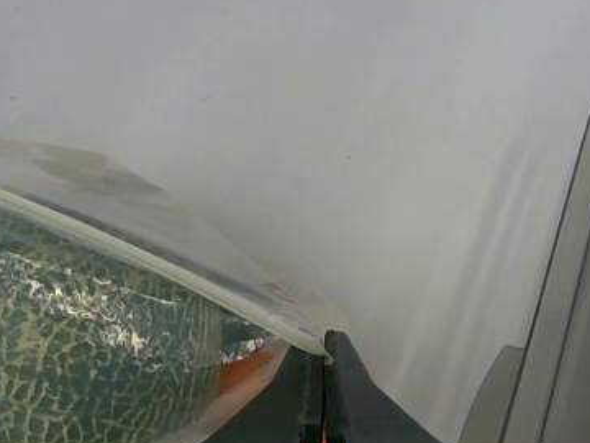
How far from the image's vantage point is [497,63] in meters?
0.450

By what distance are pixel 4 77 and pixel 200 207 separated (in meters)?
0.228

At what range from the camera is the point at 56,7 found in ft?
1.879

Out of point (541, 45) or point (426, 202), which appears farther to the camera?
point (541, 45)

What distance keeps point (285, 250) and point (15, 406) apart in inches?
9.09

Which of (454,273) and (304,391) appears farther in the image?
(454,273)

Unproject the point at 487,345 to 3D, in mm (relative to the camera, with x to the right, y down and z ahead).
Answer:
(106, 68, 345)

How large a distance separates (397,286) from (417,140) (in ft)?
0.355

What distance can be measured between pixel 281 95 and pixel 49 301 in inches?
12.12

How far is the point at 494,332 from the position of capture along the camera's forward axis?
348 millimetres

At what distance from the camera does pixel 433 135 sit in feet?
1.402

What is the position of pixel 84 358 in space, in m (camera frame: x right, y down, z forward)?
(-0.061, 0.040, 0.188)

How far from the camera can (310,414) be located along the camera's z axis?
94 millimetres

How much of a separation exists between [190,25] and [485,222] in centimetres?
29.1

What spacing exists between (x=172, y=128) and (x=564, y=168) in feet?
0.886

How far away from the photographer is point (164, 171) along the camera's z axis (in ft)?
1.487

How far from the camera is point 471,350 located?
34.5 centimetres

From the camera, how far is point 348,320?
1.209 feet

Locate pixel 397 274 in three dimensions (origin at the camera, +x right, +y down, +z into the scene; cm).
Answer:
(6.1, 3.2, 37.8)

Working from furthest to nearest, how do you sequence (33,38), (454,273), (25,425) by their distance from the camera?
(33,38) → (454,273) → (25,425)

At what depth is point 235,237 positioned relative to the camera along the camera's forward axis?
1.360 ft

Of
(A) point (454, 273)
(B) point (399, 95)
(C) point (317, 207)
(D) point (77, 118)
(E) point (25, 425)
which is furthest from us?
(D) point (77, 118)

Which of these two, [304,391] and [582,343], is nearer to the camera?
[304,391]
